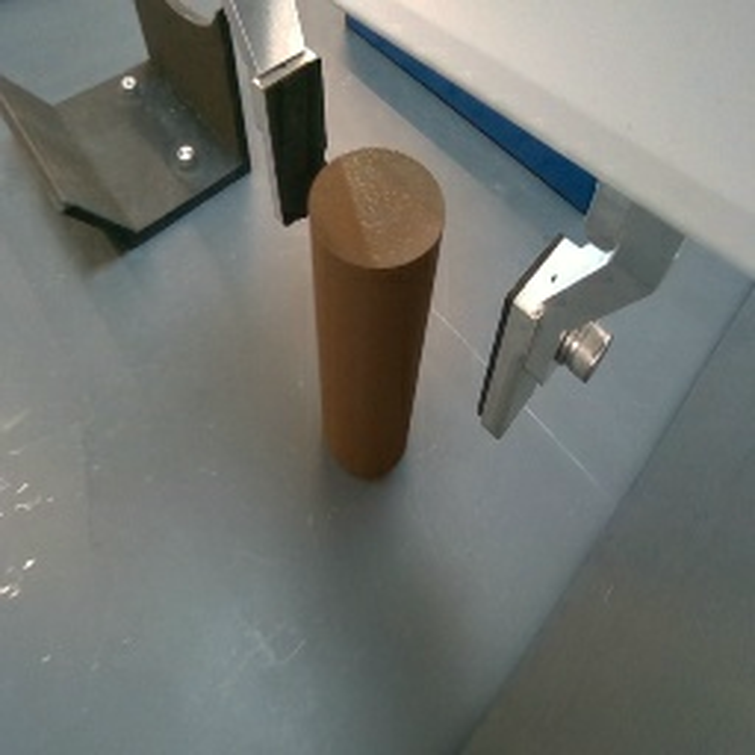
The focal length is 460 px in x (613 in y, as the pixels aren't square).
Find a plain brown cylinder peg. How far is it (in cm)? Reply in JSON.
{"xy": [376, 216], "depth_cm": 13.2}
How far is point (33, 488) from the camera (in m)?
0.199
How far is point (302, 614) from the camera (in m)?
0.181
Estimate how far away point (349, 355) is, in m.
0.150
